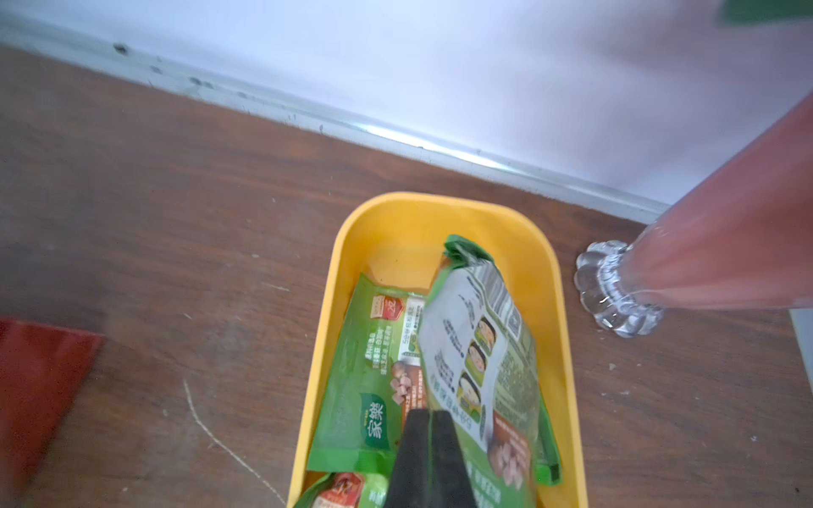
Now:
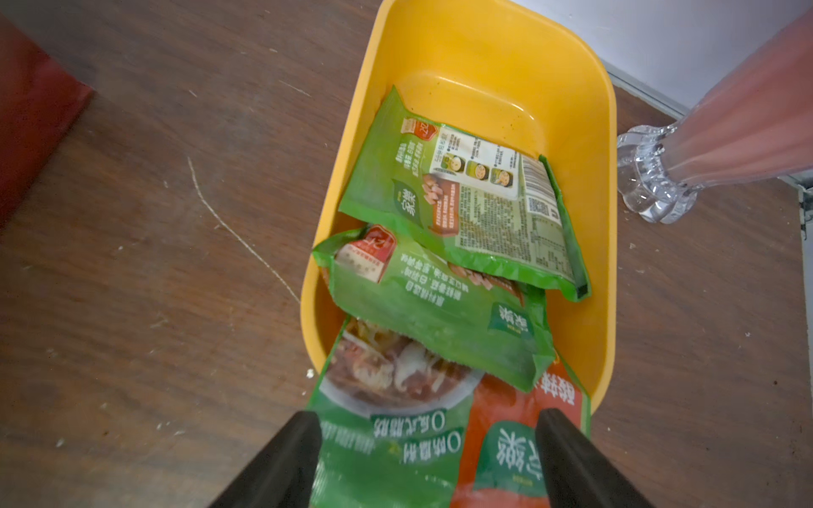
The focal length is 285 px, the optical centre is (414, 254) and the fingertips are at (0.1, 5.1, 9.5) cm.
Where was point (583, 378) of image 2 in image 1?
out of view
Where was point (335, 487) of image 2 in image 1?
out of view
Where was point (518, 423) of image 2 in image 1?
out of view
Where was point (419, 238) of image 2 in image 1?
[385, 467]
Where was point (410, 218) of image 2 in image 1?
[377, 445]
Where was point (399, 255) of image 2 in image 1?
[367, 494]
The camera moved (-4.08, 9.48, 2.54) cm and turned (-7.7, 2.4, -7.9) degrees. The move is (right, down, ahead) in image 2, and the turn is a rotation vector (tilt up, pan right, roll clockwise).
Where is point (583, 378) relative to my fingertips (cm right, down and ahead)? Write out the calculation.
Same point in image 1: out of view, so can't triangulate
Estimated depth: about 15.8 cm
Right of the camera: about 9.4 cm
Down from the camera: about 6.4 cm
Offset = (right, down, depth) - fingertips = (9.4, 6.4, 15.8) - (0.1, 5.1, 9.5) = (9.3, 1.3, 6.3) cm
Would closing now pinch that exact spot? no
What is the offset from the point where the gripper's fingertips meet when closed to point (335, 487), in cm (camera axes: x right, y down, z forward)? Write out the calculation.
Same point in image 1: out of view, so can't triangulate
Estimated depth: about 10.5 cm
Right of the camera: about -2.9 cm
Down from the camera: about 8.0 cm
Offset = (right, down, depth) - fingertips = (-2.9, 8.0, 10.5) - (0.1, 5.1, 9.5) = (-3.0, 2.9, 1.0) cm
Would closing now pinch that exact spot? no
